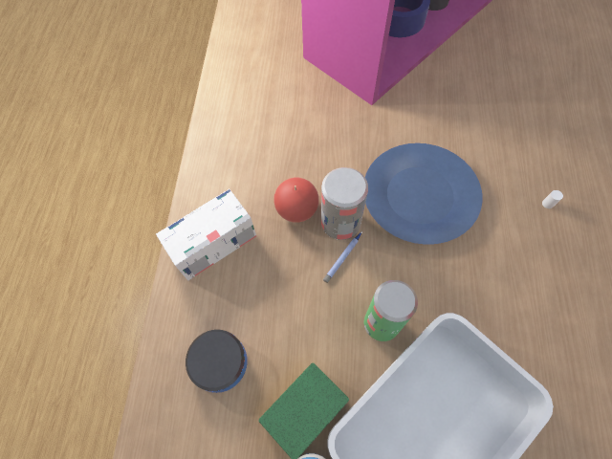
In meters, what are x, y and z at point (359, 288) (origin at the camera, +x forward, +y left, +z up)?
(0.680, -0.082, -0.092)

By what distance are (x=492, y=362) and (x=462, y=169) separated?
318 mm

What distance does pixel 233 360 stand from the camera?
1.979 feet

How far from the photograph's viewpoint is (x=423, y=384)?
616 mm

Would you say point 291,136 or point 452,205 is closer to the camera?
point 452,205

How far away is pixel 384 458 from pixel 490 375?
0.187 meters

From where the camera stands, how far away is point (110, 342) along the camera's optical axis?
1367mm

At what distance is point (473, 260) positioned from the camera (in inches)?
27.38

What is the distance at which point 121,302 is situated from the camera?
1.423m

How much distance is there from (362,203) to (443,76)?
1.300ft

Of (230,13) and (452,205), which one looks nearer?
(452,205)

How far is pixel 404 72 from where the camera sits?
84.6 centimetres

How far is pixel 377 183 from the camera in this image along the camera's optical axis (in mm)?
746

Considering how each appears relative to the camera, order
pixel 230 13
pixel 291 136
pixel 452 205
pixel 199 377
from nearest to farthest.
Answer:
pixel 199 377
pixel 452 205
pixel 291 136
pixel 230 13

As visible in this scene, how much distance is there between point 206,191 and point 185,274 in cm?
16.7

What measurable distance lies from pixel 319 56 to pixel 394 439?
67.6cm

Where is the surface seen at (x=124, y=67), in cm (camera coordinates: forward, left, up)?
(187.4, 80.3, 71.8)

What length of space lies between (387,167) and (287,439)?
1.508ft

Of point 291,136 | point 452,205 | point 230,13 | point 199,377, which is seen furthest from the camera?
point 230,13

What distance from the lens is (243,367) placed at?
1.984 ft

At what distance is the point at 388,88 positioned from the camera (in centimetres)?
83.8

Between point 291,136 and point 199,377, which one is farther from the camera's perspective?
point 291,136

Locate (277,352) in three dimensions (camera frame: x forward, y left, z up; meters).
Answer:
(0.641, 0.042, -0.183)
